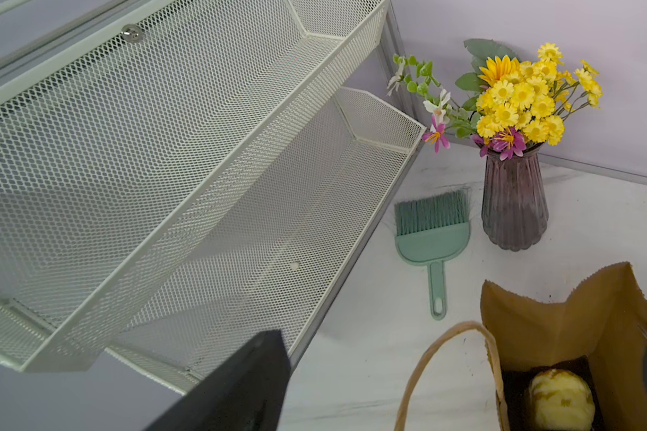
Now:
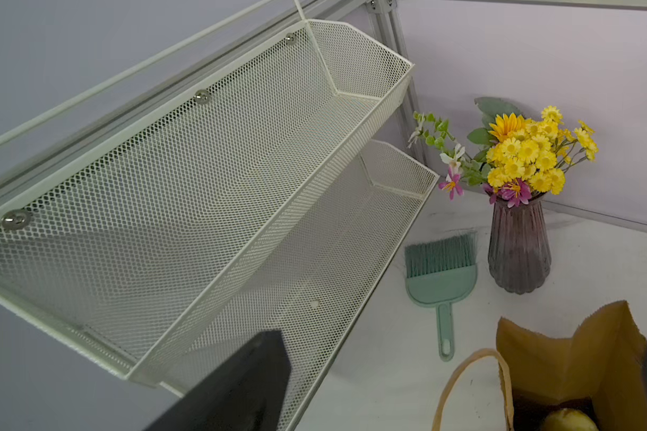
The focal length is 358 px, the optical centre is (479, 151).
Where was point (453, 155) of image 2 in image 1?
[437, 103]
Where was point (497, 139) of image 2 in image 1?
[488, 84]
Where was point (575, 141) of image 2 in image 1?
[576, 84]
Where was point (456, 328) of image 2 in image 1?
[448, 287]
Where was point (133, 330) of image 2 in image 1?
[75, 302]
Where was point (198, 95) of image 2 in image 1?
[126, 31]
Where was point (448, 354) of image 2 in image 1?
[440, 313]
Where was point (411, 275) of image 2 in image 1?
[401, 233]
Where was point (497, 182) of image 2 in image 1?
[488, 132]
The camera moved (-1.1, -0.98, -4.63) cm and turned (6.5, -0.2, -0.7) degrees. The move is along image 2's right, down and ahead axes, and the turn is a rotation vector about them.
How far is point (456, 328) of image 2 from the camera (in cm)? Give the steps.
Same point in image 1: (448, 287)
Lens distortion: small, but non-square pixels can throw off triangulation
Estimated depth ≈ 54.8 cm
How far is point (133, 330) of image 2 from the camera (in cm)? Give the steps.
Same point in image 1: (75, 302)
Lens distortion: small, but non-square pixels can throw off triangulation
Estimated depth ≈ 29.8 cm
